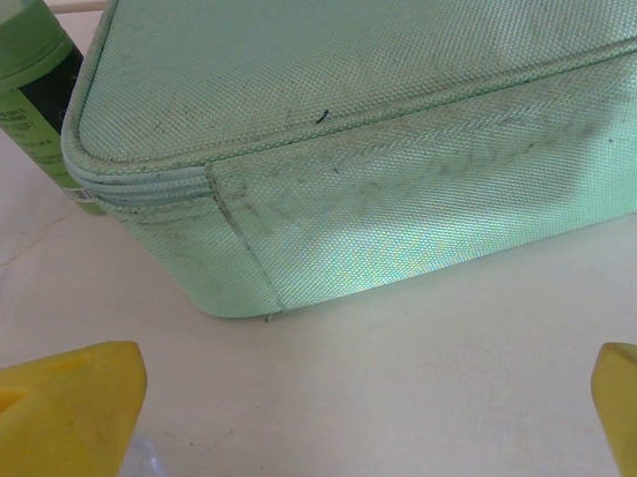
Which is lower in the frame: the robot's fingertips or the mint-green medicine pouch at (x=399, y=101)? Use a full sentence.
The robot's fingertips are lower in the frame.
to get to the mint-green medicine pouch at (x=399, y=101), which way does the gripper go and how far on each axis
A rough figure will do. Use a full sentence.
The end effector reaches the mint-green medicine pouch at (x=399, y=101) with its fingertips after moving 0.01 metres to the right, 0.04 metres up and 0.07 metres forward.
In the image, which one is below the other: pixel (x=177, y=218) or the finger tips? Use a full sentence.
In the image, the finger tips are below pixel (x=177, y=218).
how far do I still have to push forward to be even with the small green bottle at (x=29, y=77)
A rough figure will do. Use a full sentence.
Projected onto the approach axis, the distance from the fingertips to the small green bottle at (x=29, y=77) comes to 0.13 metres.
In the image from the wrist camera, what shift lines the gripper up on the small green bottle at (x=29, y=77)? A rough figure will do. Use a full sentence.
For a straight-on approach to the small green bottle at (x=29, y=77), shift the end effector 0.14 metres to the left and 0.03 metres up.
